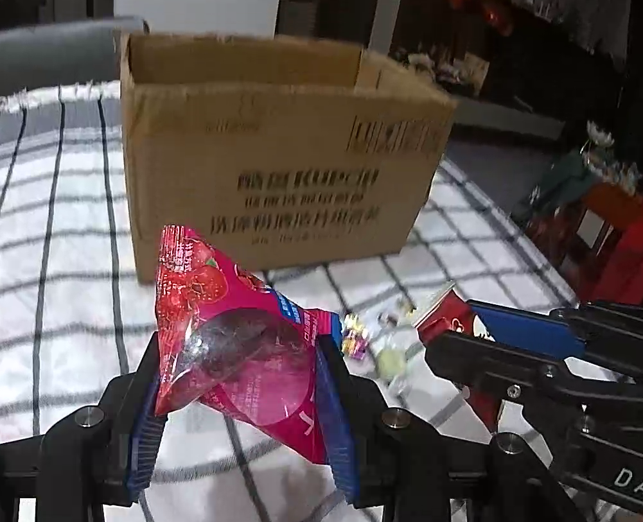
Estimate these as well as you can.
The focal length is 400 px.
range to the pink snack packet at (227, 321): 98 mm.
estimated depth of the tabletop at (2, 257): 245 mm.
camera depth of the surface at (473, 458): 74 mm.
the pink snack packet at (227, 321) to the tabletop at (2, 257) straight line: 277 mm.
